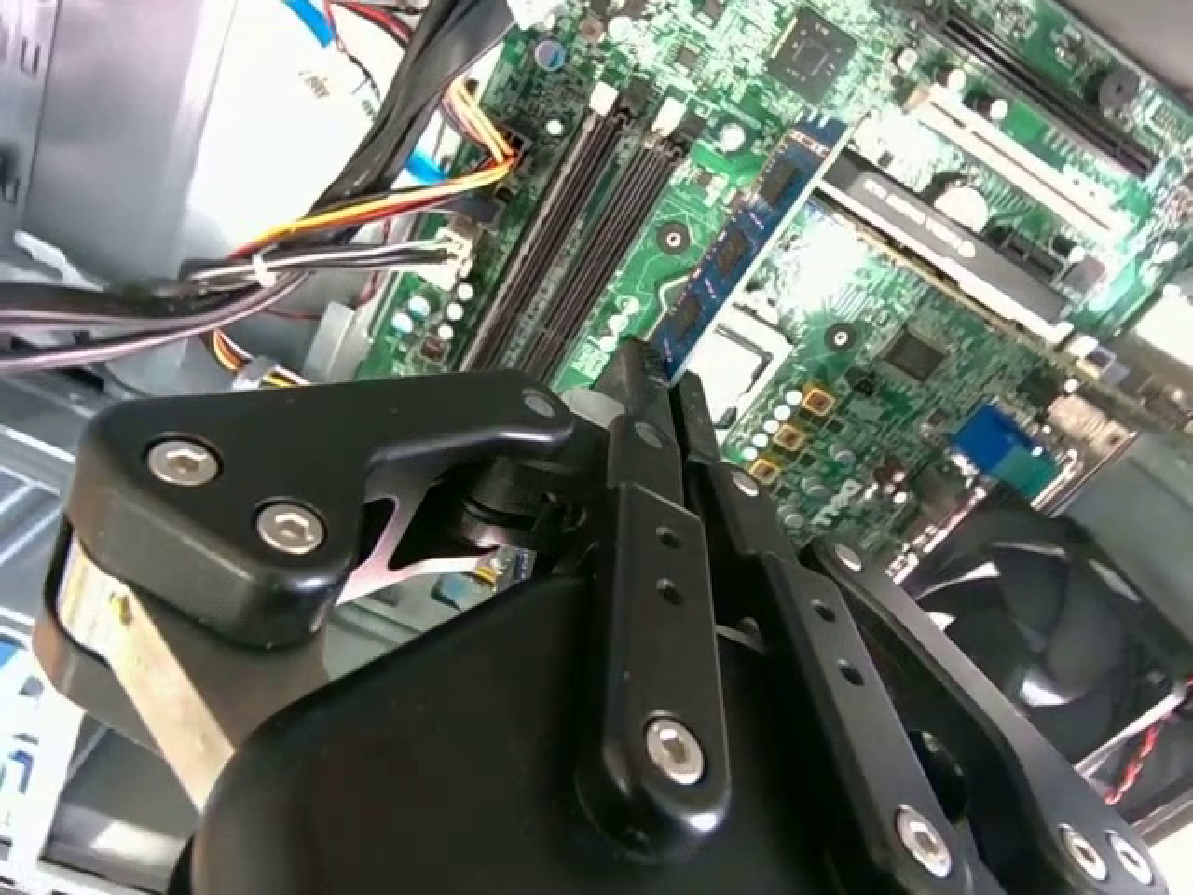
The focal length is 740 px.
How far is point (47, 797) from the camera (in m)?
0.198
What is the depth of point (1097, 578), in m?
0.214
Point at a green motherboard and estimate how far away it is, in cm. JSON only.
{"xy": [884, 215], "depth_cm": 19.1}
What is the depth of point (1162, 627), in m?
0.196
